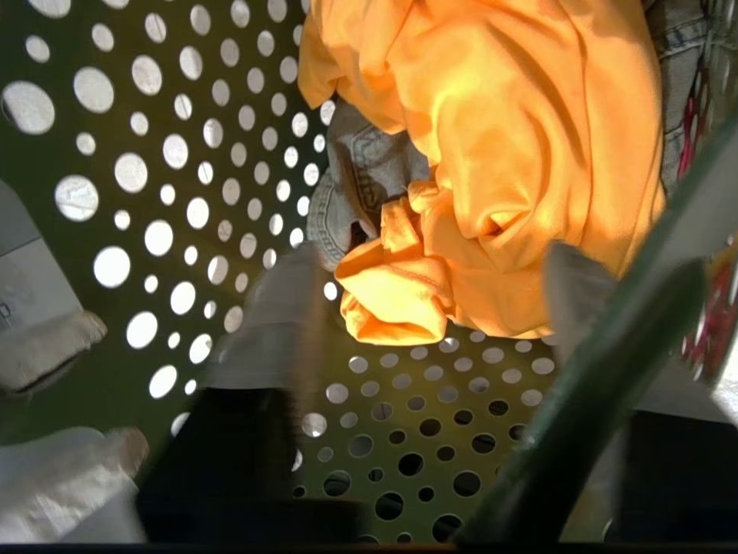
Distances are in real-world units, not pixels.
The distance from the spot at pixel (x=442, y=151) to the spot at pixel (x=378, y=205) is 8.6 cm.
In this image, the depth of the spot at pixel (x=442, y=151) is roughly 29.5 cm.
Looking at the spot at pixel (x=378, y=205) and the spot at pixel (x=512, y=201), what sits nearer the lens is the spot at pixel (x=512, y=201).
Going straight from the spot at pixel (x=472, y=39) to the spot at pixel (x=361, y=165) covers 13.6 cm.
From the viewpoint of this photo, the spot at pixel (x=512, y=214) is 27.7 cm away.
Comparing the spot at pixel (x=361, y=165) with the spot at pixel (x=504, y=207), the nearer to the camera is the spot at pixel (x=504, y=207).
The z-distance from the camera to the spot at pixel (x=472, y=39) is 24.7 cm.
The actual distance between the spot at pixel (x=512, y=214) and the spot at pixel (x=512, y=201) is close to 0.9 cm.
